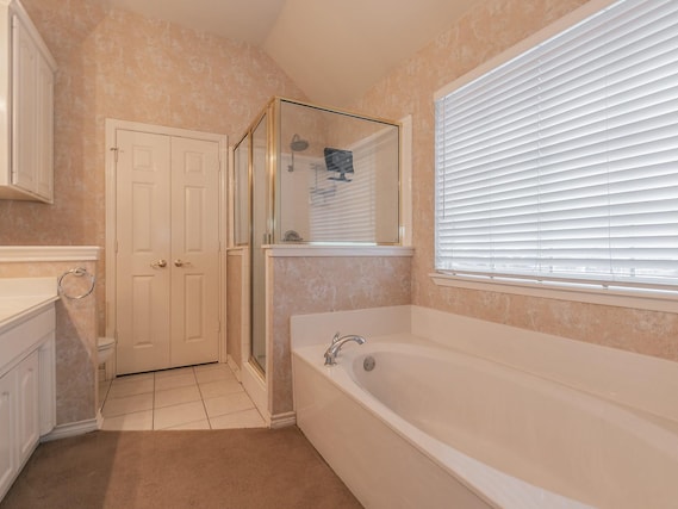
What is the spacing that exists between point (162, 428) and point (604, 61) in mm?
2796

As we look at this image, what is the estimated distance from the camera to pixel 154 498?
1.52 meters

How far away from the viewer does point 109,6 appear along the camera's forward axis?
295cm

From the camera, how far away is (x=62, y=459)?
179 centimetres

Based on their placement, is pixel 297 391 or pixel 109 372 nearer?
pixel 297 391

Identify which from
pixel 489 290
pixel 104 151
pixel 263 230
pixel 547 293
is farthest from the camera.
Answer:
pixel 104 151

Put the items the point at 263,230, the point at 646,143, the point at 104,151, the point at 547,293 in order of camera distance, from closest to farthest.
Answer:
the point at 646,143 < the point at 547,293 < the point at 263,230 < the point at 104,151

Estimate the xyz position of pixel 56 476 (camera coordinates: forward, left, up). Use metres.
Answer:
(1.67, 1.27, -1.00)

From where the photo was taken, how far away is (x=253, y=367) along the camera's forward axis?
2.57 m

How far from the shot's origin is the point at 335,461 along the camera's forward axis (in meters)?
1.62

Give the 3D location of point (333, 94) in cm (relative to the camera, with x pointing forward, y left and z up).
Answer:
(328, 5, 146)

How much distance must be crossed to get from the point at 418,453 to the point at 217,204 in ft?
9.19

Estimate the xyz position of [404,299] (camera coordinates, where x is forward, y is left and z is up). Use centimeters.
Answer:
(244, -45, -31)

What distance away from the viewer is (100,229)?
291 centimetres

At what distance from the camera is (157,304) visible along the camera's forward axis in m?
3.11

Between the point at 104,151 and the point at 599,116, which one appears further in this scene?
the point at 104,151

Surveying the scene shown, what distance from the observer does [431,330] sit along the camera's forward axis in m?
2.26

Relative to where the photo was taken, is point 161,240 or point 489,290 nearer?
point 489,290

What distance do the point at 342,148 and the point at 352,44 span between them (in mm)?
863

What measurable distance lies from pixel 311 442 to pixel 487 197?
1595 mm

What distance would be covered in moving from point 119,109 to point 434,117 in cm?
250

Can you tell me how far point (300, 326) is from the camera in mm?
2085

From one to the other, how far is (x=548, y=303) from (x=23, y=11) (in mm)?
3292
